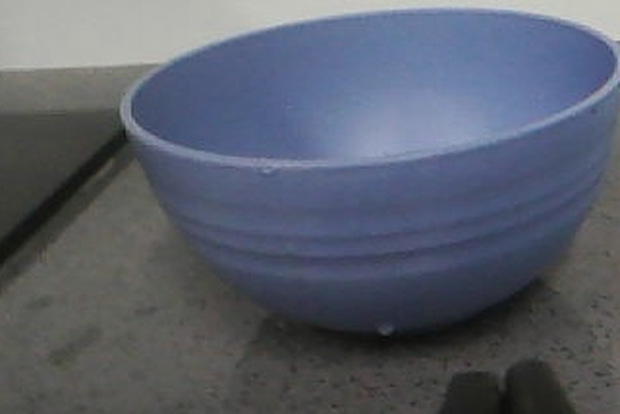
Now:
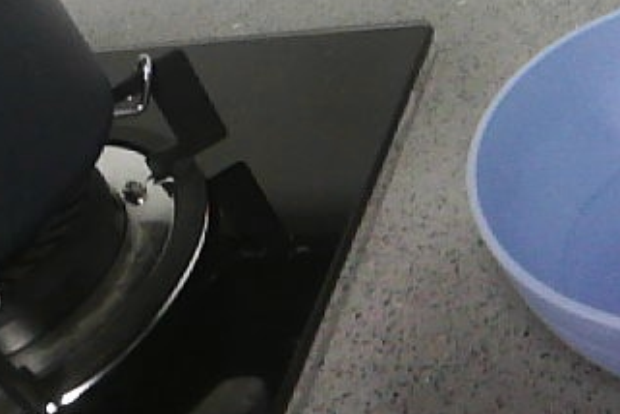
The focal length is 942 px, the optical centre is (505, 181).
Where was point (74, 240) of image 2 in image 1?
out of view
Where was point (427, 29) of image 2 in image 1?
hidden
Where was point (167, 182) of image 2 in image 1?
out of view
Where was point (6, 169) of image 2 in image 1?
out of view
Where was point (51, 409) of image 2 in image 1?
out of view
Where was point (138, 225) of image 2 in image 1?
out of view
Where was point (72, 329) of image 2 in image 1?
out of view
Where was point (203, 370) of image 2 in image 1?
out of view
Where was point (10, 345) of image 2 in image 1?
out of view
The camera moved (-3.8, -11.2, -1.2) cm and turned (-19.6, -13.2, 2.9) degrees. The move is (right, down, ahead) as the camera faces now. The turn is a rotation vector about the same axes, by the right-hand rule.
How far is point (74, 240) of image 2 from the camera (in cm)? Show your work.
Same point in image 1: out of view, so can't triangulate
Depth ~ 36.4 cm
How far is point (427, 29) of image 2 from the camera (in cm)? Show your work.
Same point in image 1: hidden, so can't triangulate
Depth ~ 47.6 cm
